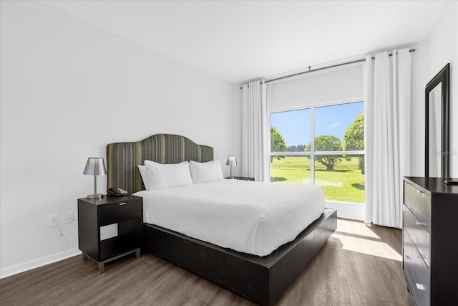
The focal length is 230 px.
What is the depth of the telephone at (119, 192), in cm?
251.2
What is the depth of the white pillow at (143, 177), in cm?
299.2
